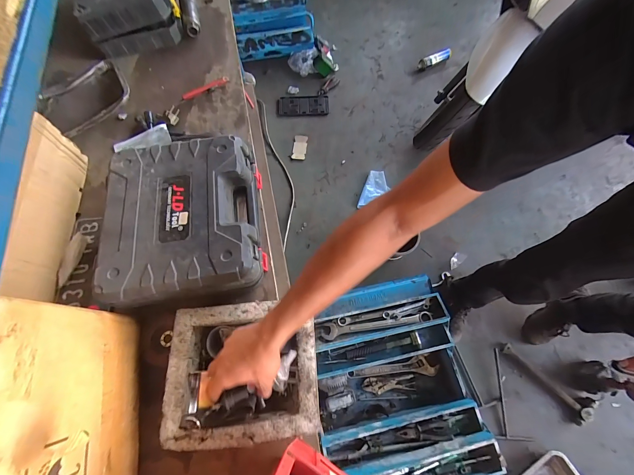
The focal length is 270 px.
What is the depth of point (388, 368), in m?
1.034
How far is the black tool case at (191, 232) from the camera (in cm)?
54.1
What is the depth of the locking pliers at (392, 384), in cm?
103.2
